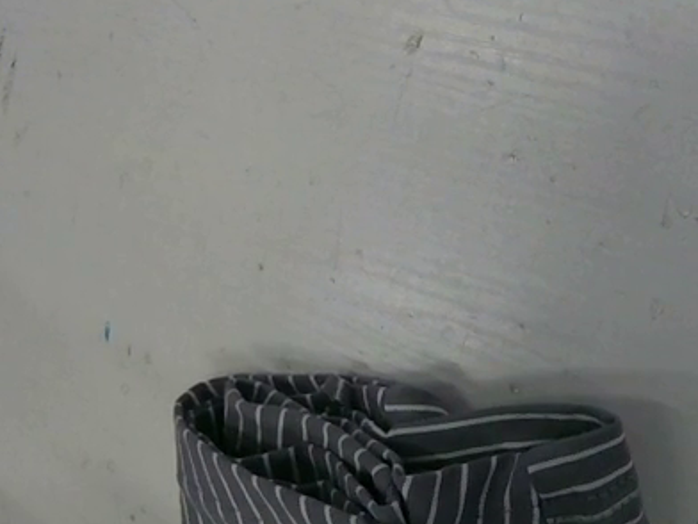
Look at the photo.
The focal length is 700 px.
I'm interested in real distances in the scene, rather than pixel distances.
Q: how far apart pixel (102, 414) and pixel (568, 77)
Reply in plain English.
A: It's about 195 mm.
Q: Pixel (38, 250) — depth? Reply in plain English.
A: I'd say 245 mm.
Q: What distance is pixel (159, 335) from the camera at? Reply in plain English.
A: I'd say 228 mm.
